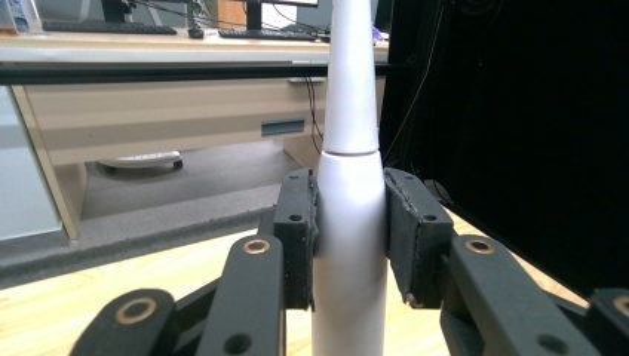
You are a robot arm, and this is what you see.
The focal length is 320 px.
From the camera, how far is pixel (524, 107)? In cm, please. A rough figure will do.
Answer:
Roughly 106cm.
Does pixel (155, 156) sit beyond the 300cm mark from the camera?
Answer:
No.
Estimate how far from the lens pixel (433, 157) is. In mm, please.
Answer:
Roughly 1429mm.
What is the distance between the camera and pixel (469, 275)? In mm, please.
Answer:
Roughly 62mm.
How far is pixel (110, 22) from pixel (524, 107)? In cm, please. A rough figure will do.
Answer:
Roughly 159cm.
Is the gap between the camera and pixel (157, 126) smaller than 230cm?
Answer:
Yes.
